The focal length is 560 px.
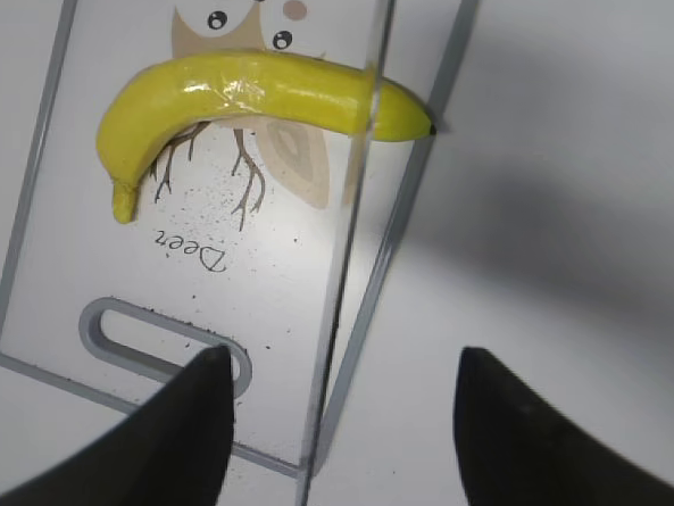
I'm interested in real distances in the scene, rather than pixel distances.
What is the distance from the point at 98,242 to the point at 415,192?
0.19 meters

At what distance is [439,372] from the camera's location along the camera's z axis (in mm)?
326

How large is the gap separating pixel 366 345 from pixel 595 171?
0.16 metres

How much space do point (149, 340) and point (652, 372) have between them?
0.953 feet

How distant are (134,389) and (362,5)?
0.26 m

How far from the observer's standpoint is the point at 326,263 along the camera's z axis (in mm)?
319

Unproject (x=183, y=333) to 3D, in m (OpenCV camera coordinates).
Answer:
(-0.092, 0.048, 0.337)

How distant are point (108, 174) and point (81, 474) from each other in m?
0.27

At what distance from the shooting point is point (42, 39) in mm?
322

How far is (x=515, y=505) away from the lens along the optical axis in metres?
0.09

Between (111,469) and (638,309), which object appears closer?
(111,469)

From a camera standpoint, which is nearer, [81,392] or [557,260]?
[557,260]

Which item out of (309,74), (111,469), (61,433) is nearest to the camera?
(111,469)

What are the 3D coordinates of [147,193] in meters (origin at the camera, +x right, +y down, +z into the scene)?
(-0.111, -0.035, 0.325)

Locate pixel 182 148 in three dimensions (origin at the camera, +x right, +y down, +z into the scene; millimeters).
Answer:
(-89, -60, 318)

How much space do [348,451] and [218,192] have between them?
0.568ft

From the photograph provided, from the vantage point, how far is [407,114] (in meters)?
0.27

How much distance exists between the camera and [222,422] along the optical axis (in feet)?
0.35

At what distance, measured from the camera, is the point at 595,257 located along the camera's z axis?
1.007ft

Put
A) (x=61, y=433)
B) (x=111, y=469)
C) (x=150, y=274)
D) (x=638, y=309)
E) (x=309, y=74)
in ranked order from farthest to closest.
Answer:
(x=61, y=433) → (x=150, y=274) → (x=638, y=309) → (x=309, y=74) → (x=111, y=469)

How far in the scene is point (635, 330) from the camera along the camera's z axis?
0.31 meters

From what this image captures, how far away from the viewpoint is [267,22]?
0.992ft

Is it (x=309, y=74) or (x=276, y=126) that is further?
(x=276, y=126)
